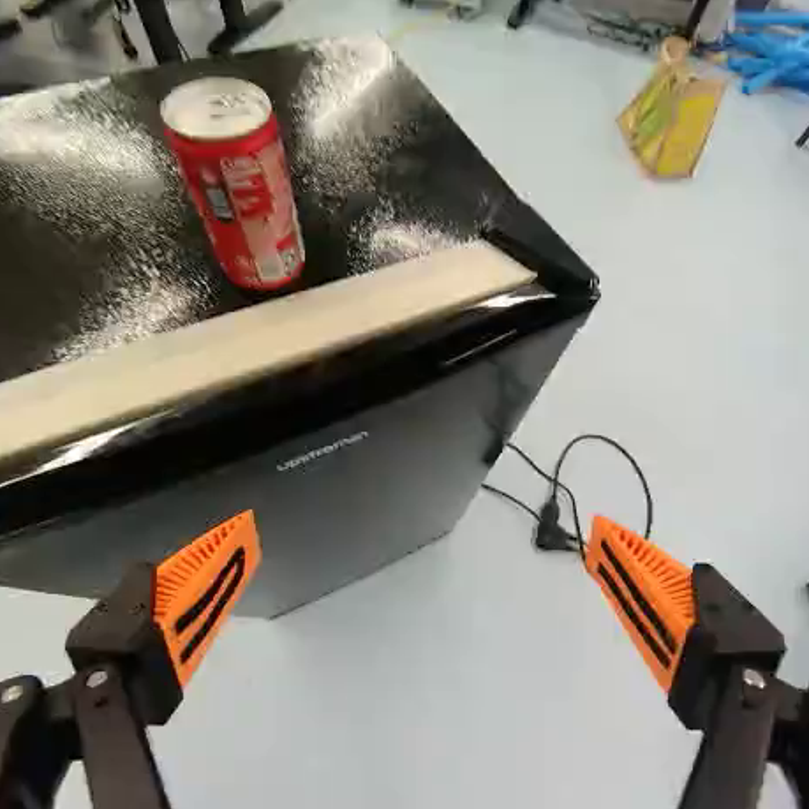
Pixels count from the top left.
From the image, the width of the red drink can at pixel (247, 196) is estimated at 5.8cm.
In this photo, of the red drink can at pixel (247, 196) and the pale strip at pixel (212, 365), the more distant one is the pale strip.
